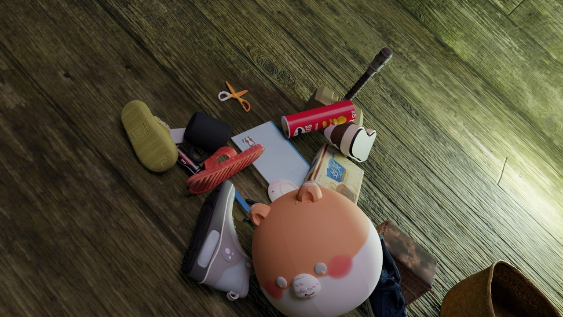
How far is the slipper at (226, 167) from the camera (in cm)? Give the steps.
Opposite edges: (187, 190), (259, 144)
Actual size across the view ≈ 20.7 cm
Apparent size = √((259 − 187)² + (190 − 144)²) = 85 px
Focal length ≈ 400 px
Distance from the camera = focal length × actual size ÷ apparent size = 400 × 20.7 ÷ 85 = 97.4 cm
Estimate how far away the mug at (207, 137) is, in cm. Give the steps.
Opposite edges: (215, 118), (193, 161)
Actual size across the view ≈ 12.1 cm
Apparent size = √((215 − 193)² + (161 − 118)²) = 48 px
Distance from the camera = focal length × actual size ÷ apparent size = 400 × 12.1 ÷ 48 = 100.8 cm
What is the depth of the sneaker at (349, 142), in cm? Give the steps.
Opposite edges: (325, 129), (371, 148)
Actual size across the view ≈ 16.0 cm
Apparent size = √((371 − 325)² + (148 − 129)²) = 50 px
Distance from the camera = focal length × actual size ÷ apparent size = 400 × 16.0 ÷ 50 = 128.0 cm
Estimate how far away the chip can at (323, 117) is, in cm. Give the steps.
Opposite edges: (282, 128), (355, 110)
Actual size across the view ≈ 23.3 cm
Apparent size = √((355 − 282)² + (128 − 110)²) = 75 px
Distance from the camera = focal length × actual size ÷ apparent size = 400 × 23.3 ÷ 75 = 124.3 cm
